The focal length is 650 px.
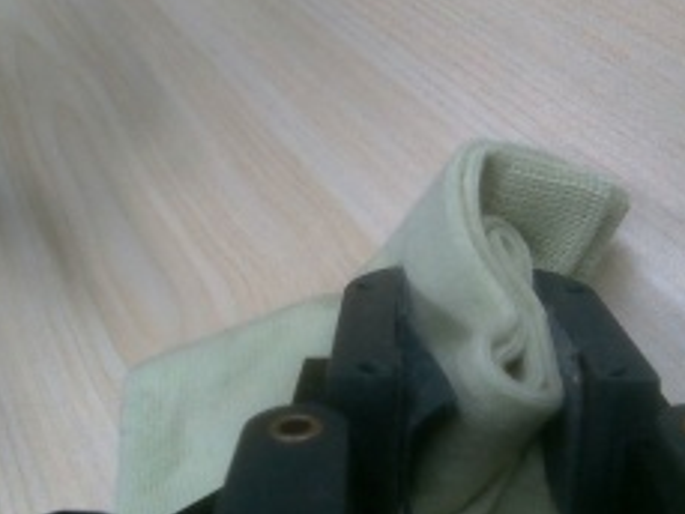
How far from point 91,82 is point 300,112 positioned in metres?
0.08

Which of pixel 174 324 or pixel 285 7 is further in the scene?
pixel 285 7

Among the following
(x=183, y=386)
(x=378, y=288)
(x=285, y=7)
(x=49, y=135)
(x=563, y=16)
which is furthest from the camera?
(x=49, y=135)

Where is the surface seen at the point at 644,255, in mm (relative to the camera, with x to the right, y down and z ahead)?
(53, 0, 110)

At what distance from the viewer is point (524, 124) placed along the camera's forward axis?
0.13m

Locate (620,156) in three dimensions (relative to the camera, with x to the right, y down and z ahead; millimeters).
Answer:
(53, -19, 121)

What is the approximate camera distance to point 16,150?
0.683ft

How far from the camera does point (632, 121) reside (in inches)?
4.83

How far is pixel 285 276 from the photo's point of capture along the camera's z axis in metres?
0.14

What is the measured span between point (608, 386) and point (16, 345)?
152 millimetres

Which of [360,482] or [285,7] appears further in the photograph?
[285,7]

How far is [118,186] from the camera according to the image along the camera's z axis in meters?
0.18

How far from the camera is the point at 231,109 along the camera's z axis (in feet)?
0.57

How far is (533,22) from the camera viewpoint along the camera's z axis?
0.470ft

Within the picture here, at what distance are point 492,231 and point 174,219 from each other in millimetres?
97

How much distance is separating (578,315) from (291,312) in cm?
5.2

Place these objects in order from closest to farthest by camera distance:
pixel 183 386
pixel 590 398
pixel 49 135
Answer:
pixel 590 398, pixel 183 386, pixel 49 135

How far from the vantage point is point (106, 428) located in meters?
0.15

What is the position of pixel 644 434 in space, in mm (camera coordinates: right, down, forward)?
(32, 19, 65)

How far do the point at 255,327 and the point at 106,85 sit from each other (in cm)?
12.0

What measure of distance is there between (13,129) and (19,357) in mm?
82

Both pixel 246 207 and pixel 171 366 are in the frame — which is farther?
pixel 246 207

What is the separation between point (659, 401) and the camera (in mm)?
67
